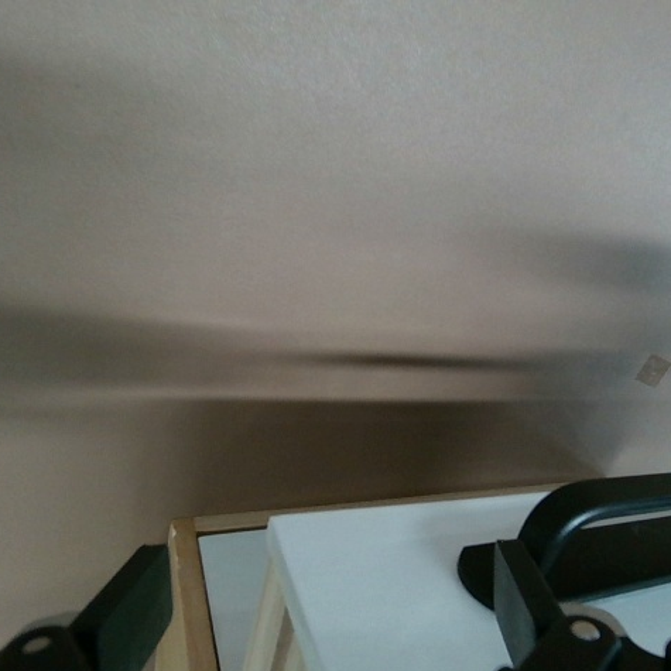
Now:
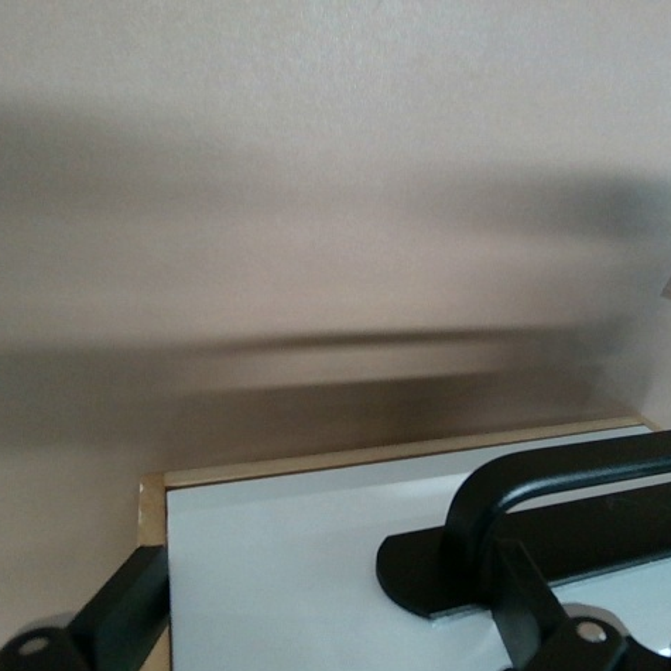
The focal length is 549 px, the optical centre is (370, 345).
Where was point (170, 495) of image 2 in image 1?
[201, 540]
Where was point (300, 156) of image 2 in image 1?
[356, 250]
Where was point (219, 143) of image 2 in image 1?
[290, 235]
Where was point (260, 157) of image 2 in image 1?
[322, 249]
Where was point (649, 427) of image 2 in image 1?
hidden
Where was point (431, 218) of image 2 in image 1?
[456, 306]
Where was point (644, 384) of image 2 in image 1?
[613, 452]
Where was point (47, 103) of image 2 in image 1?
[150, 195]
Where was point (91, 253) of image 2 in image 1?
[163, 322]
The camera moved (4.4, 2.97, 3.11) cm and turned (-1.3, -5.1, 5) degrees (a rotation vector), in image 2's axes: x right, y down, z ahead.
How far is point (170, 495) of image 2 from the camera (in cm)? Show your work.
In image 1: (201, 540)
Lens distortion: small
Without the rotation = (201, 540) rotated by (1.3, 5.1, -5) degrees = (271, 534)
Parallax in x = 271 − 170 = 101 px
Pixels from centre = 271 − 370 = -99 px
Depth = (focal length × move right − pixels from centre × move ahead) ÷ parallax = (549 × 4.4 − (-99) × 3.11) ÷ 101 = (2415.6 − (-307.89)) ÷ 101 = 2723.49 ÷ 101 = 27.0 cm
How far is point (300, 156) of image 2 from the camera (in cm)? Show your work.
In image 1: (356, 250)
Lens distortion: small
Without the rotation = (356, 250) rotated by (1.3, 5.1, -5) degrees = (396, 236)
Parallax in x = 396 − 300 = 96 px
Pixels from centre = 396 − 370 = 26 px
Depth = (focal length × move right − pixels from centre × move ahead) ÷ parallax = (549 × 4.4 − 26 × 3.11) ÷ 96 = (2415.6 − 80.86) ÷ 96 = 2334.74 ÷ 96 = 24.3 cm
